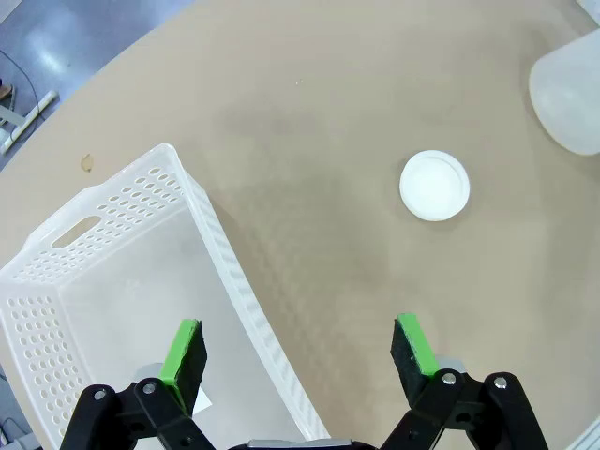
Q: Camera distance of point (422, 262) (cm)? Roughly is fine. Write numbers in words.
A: twenty-four centimetres
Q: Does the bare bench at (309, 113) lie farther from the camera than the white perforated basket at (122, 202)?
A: yes
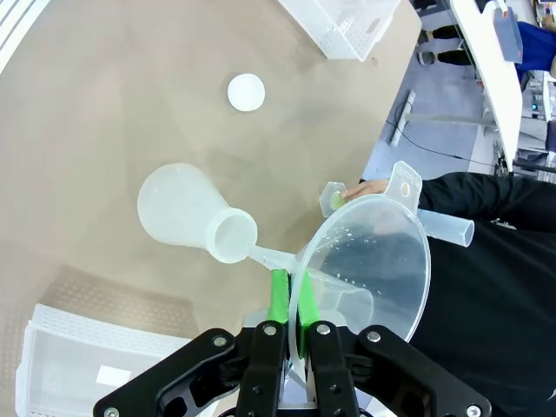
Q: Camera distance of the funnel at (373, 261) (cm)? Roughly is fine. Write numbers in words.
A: eighteen centimetres
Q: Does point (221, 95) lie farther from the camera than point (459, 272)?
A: no
